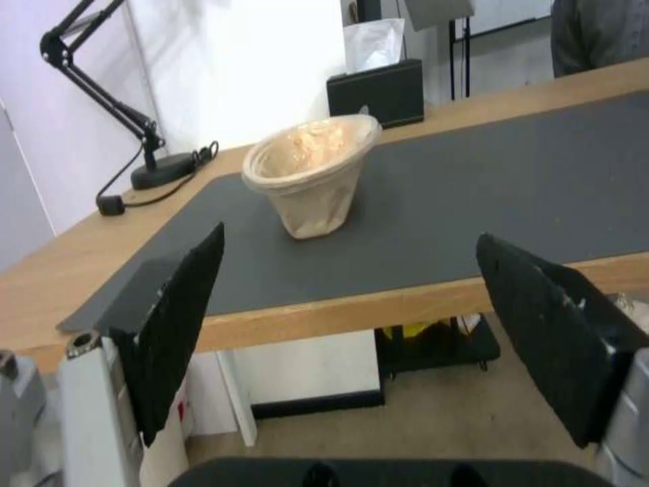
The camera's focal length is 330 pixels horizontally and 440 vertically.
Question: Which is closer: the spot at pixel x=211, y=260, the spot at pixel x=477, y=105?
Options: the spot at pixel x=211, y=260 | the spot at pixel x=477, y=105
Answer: the spot at pixel x=211, y=260

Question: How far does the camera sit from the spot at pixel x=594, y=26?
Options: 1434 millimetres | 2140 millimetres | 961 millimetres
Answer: 961 millimetres

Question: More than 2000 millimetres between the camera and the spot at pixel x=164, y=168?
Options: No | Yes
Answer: No

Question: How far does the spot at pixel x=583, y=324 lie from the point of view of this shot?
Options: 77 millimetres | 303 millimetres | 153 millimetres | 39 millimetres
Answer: 77 millimetres

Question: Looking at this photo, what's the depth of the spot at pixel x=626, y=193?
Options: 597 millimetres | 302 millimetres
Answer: 302 millimetres

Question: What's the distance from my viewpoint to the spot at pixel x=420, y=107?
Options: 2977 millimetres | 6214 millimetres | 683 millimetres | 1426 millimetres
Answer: 683 millimetres

